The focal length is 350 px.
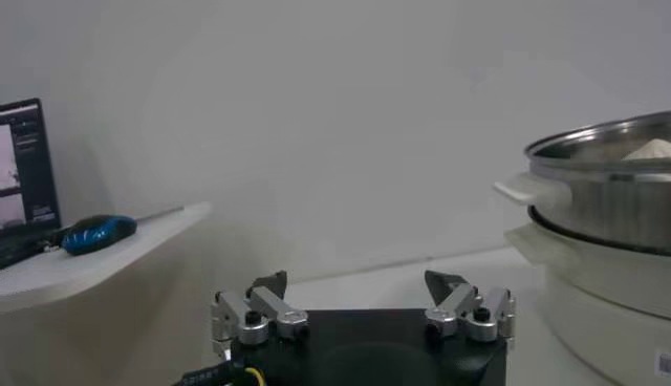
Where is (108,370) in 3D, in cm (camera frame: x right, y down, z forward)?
(-52.6, 39.8, 77.8)

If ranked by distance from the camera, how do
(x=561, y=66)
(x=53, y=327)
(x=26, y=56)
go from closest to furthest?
(x=561, y=66)
(x=26, y=56)
(x=53, y=327)

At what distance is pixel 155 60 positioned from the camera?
0.632 m

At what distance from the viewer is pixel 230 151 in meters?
0.657

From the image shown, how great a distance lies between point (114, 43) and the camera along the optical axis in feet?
2.071

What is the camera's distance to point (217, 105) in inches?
25.22

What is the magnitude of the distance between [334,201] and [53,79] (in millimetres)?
587

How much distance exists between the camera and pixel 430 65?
605 millimetres

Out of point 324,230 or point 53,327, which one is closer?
point 324,230

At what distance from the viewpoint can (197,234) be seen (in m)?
0.695

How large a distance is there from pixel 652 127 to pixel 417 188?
339 millimetres

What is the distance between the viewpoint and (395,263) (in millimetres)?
684

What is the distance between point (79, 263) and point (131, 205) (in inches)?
14.21

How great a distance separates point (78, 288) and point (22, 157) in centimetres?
48.7

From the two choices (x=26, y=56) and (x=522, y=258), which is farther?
(x=26, y=56)

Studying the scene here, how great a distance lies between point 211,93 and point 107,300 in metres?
0.504

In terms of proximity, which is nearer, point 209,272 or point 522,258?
point 522,258

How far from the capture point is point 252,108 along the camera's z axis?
0.638m

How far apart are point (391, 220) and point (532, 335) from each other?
1.026 feet

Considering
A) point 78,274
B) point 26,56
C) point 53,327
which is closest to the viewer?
point 78,274

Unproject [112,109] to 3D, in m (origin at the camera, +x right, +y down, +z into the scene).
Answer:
(-0.434, -0.166, 0.655)

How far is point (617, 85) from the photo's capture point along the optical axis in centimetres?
58.9

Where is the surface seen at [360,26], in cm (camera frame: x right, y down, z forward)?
(3.7, -29.6, 59.9)
